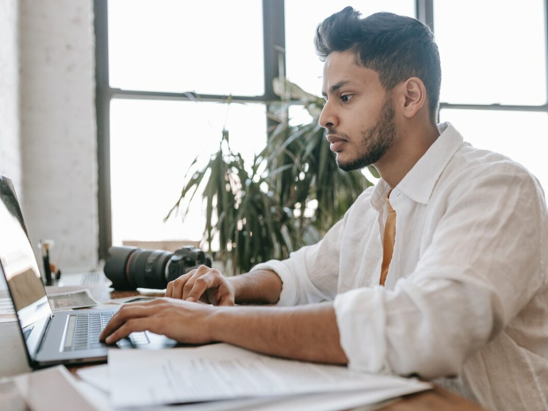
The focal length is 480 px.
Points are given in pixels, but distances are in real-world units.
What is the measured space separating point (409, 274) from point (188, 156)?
2.38 meters

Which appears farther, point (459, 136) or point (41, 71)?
point (41, 71)

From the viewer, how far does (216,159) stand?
2493 millimetres

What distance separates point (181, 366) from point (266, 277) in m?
0.71

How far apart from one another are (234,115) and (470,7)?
217cm

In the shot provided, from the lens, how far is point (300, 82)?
11.3 ft

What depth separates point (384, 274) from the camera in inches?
45.2

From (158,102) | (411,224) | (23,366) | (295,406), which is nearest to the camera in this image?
(295,406)

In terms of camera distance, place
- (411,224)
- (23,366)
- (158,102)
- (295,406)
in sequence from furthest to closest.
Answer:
(158,102), (411,224), (23,366), (295,406)

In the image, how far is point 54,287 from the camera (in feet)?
5.57

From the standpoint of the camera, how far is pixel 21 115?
2.77 meters

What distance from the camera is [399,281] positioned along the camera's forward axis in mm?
636

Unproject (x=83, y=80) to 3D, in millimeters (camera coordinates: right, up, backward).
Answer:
(-1127, 737, -2874)

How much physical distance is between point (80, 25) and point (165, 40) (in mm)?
546

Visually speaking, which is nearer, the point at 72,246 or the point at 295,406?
the point at 295,406

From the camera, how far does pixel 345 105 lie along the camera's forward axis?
45.2 inches

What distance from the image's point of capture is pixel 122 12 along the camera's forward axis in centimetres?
315

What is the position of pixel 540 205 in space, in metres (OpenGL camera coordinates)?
(0.43, 0.00, -0.76)

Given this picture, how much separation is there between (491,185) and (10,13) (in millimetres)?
2549

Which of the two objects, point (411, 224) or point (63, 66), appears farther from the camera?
point (63, 66)

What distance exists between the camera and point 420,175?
1.01 m

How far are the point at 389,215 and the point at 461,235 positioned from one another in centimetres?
55

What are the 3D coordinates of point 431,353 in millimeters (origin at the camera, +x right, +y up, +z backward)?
(190, -178, -575)
